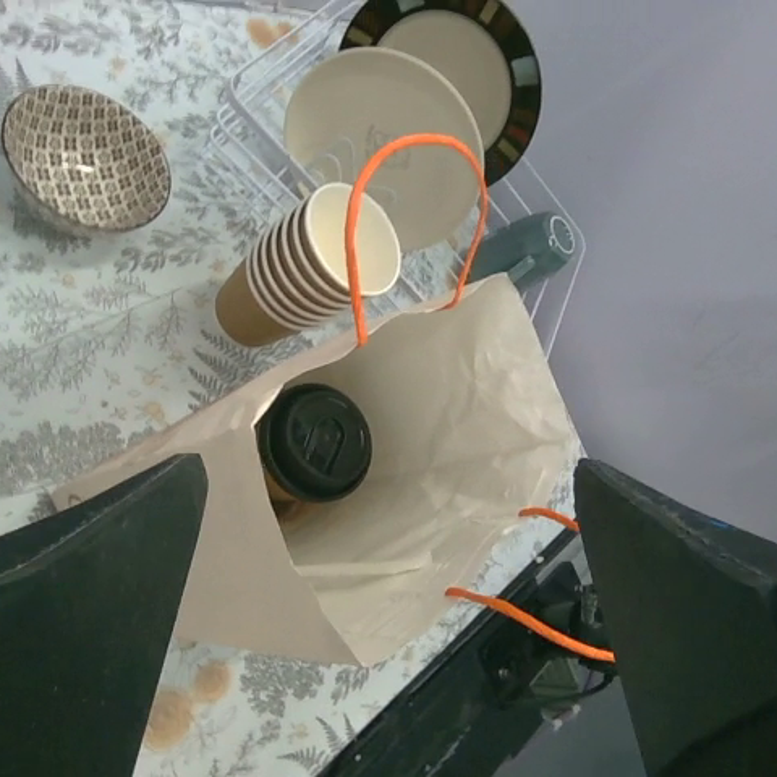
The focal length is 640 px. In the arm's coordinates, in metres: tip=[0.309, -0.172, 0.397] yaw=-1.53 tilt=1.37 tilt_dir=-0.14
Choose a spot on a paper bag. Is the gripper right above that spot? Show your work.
Paper bag: pixel (455, 392)
Spot straight below the gripper: (17, 599)
Gap right in the image ≈ 0.198 m
Gap up in the image ≈ 0.134 m
Image right, in the arm's axes = (cos(yaw), sin(yaw)) = (cos(-1.53), sin(-1.53)) = (0.041, -0.999)
Image up, in the arm's axes = (-sin(yaw), cos(yaw)) = (0.999, 0.041)
Move = gap right × image right + gap up × image up = 0.198 × (0.041, -0.999) + 0.134 × (0.999, 0.041) = (0.142, -0.192) m
New position = tip + move = (0.309, -0.172) + (0.142, -0.192) = (0.451, -0.364) m
Distance to move = √(0.142² + (-0.192)²) = 0.239 m
Lined up (within 0.02 m)? 0.239 ≥ 0.02, so no
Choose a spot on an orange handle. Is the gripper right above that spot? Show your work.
Orange handle: pixel (350, 242)
Spot straight below the gripper: (17, 599)
Gap right in the image ≈ 0.033 m
Gap up in the image ≈ 0.120 m
Image right, in the arm's axes = (cos(yaw), sin(yaw)) = (cos(-1.53), sin(-1.53)) = (0.041, -0.999)
Image up, in the arm's axes = (-sin(yaw), cos(yaw)) = (0.999, 0.041)
Move = gap right × image right + gap up × image up = 0.033 × (0.041, -0.999) + 0.120 × (0.999, 0.041) = (0.121, -0.028) m
New position = tip + move = (0.309, -0.172) + (0.121, -0.028) = (0.430, -0.200) m
Distance to move = √(0.121² + (-0.028)²) = 0.124 m
Lined up (within 0.02 m)? 0.124 ≥ 0.02, so no
